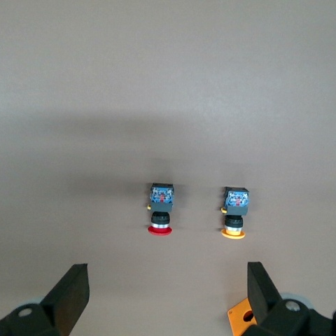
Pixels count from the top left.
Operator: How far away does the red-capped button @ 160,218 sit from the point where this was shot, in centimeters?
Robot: 41.5 cm
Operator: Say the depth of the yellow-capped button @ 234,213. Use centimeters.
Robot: 41.0 cm
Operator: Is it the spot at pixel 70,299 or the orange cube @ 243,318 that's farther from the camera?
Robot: the orange cube @ 243,318
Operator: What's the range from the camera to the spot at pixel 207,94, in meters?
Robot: 0.402 m
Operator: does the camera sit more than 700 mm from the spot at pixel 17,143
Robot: no
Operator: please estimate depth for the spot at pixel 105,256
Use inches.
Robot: 18.1 in
